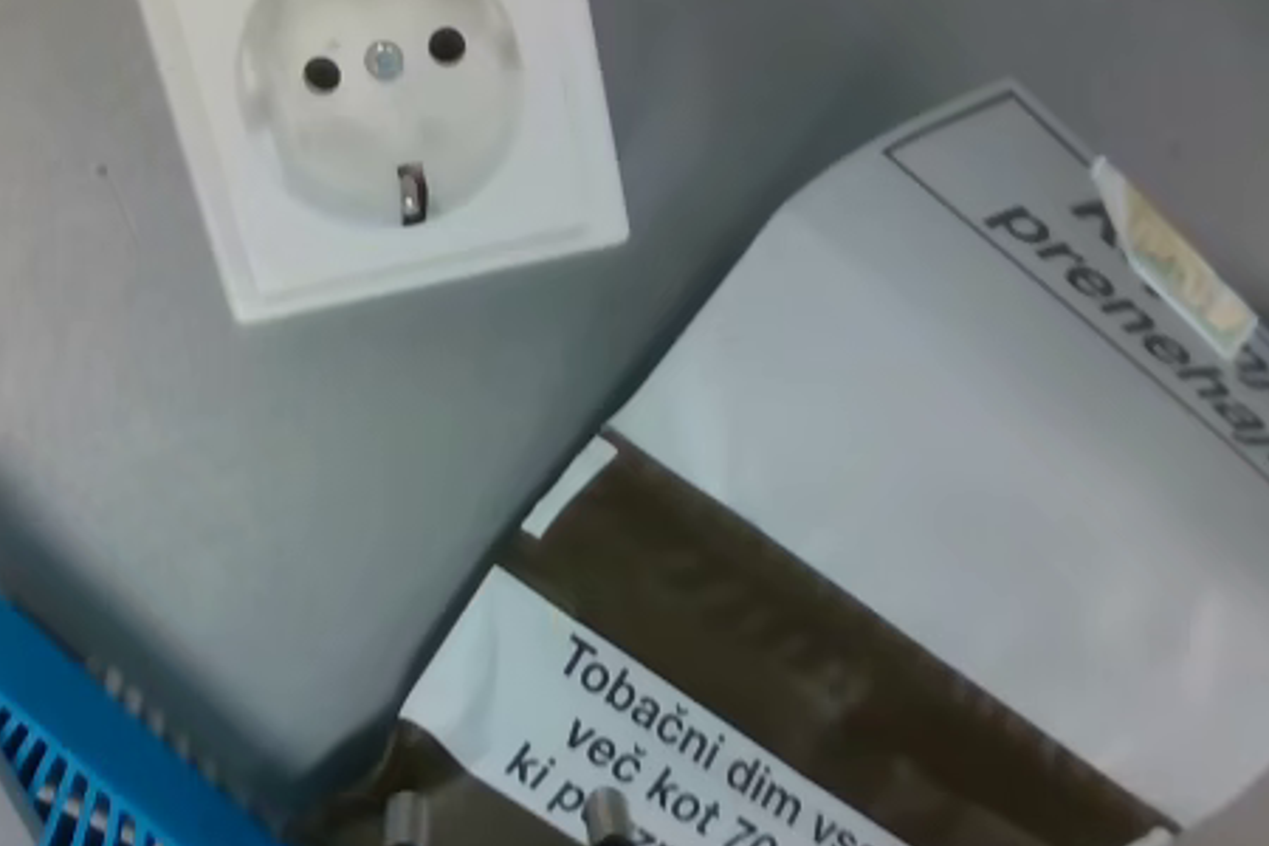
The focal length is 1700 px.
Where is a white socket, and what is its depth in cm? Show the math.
Location: (376, 57)
Opposite edges: (173, 109), (590, 23)
Span in the image = sqrt((590 - 173)^2 + (109 - 23)^2) = 426 px
Physical span ≈ 5.9 cm
Depth = focal length * physical span / span in the image = 1700 * 5.9 / 426 = 23.5 cm
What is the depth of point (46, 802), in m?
0.317
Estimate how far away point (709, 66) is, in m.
0.287
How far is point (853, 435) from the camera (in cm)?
30.4
